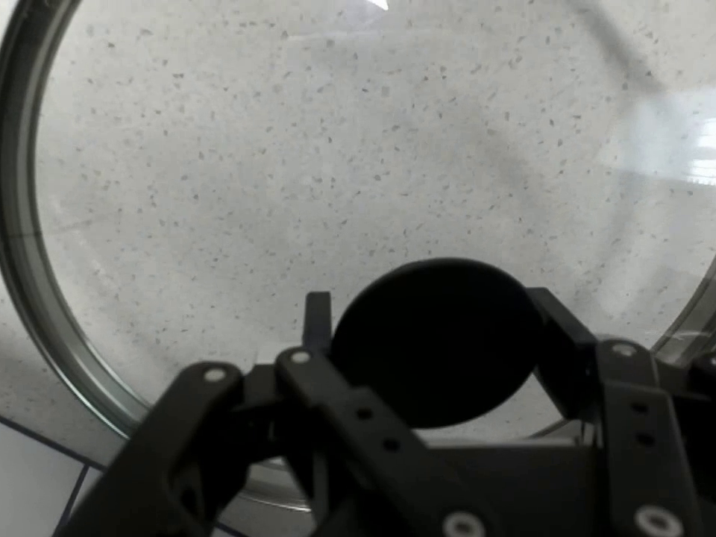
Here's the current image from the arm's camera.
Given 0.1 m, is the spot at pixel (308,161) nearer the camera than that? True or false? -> False.
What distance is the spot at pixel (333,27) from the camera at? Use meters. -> 0.225 m.
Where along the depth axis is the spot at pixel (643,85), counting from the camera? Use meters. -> 0.247 m.
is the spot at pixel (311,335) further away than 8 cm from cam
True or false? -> True.
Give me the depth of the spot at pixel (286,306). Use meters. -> 0.296 m.
